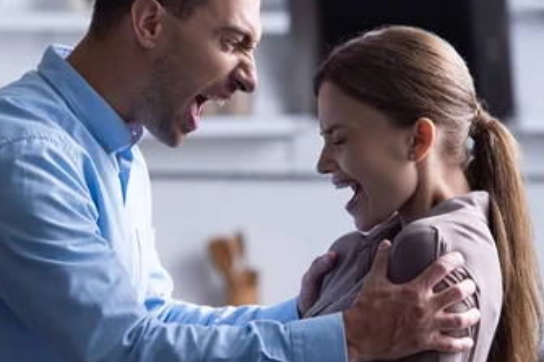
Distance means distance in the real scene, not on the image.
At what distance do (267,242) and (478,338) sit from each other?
20.2 ft

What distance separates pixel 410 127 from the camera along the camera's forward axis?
372 cm

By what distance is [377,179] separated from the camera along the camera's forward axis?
3.76 metres

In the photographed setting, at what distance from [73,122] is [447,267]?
0.74 metres

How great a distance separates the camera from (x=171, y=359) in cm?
357

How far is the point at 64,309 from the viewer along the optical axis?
3.58 metres

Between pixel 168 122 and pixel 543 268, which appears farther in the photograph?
pixel 543 268

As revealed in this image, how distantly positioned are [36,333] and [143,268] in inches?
30.6

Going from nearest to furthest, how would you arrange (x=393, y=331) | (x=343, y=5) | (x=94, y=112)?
(x=393, y=331), (x=94, y=112), (x=343, y=5)

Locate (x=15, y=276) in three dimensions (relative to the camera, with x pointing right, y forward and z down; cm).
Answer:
(-33, 365, 12)

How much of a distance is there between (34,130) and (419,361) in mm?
650

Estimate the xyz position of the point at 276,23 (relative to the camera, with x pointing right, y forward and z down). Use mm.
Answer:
(16, 9237, -512)

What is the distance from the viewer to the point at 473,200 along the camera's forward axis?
3.79 meters

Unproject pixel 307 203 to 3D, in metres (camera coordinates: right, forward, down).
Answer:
(0.12, 9.71, 0.08)

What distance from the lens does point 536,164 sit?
961 cm

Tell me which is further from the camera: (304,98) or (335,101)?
(304,98)

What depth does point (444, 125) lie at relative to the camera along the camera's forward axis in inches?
149

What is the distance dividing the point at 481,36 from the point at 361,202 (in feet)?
18.0

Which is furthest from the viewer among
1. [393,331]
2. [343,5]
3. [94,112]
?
[343,5]

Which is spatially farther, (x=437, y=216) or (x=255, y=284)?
(x=255, y=284)

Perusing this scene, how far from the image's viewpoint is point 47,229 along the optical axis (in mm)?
3615

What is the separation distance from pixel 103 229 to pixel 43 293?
0.39 metres

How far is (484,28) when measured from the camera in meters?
9.31
